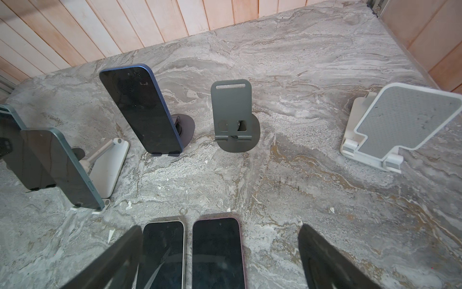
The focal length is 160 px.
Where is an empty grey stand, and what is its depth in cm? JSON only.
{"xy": [234, 117], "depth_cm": 23.9}
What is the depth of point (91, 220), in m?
0.291
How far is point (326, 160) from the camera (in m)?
0.248
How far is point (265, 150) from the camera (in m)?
0.275
